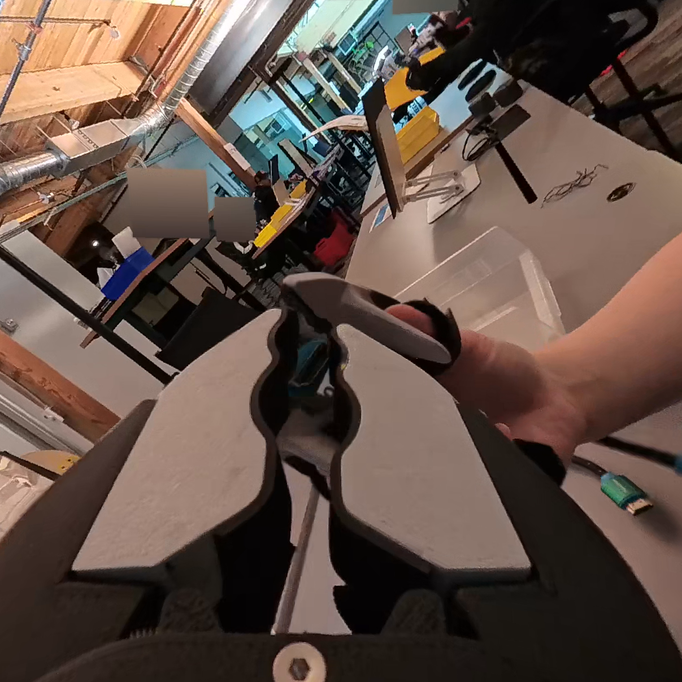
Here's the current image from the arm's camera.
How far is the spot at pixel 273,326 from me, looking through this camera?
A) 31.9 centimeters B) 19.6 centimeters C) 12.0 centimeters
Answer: C
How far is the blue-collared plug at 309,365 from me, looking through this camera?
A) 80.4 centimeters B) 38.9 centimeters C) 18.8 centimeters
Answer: C
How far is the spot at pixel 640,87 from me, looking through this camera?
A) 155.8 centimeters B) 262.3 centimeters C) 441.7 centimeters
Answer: B
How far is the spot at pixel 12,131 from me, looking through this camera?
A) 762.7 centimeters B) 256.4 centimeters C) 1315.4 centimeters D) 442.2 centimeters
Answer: D
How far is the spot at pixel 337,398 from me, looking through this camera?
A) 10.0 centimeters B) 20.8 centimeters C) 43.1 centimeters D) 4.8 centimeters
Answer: A
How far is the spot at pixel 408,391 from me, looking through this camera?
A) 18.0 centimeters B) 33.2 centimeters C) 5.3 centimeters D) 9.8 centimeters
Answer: D
